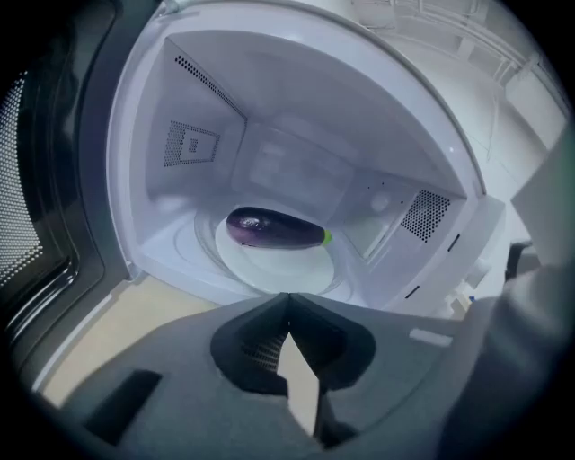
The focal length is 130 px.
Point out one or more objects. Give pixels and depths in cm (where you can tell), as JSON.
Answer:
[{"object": "dark purple eggplant", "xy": [269, 228], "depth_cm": 15.1}, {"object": "white turntable plate", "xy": [288, 269]}]

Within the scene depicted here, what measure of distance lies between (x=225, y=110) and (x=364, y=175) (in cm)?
28.8

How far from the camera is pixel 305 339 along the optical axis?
0.080 meters

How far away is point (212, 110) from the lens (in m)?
0.138

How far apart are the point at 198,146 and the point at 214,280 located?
0.199 meters

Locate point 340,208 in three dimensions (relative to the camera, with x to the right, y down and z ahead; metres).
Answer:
(0.132, -0.047, 0.327)

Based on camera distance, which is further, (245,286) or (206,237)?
(206,237)

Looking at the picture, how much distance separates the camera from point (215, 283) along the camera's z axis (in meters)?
0.110

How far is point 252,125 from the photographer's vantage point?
0.810 ft

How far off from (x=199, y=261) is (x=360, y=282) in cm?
21.2

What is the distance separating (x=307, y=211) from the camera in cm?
35.3

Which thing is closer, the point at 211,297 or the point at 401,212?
the point at 211,297

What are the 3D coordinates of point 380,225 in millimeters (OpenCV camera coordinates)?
(144, -4, 187)

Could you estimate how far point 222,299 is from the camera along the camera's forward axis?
11.8 cm

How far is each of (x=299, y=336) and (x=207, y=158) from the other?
0.954 feet

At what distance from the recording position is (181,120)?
10.9cm

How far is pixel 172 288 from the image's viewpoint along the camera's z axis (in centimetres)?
12.3
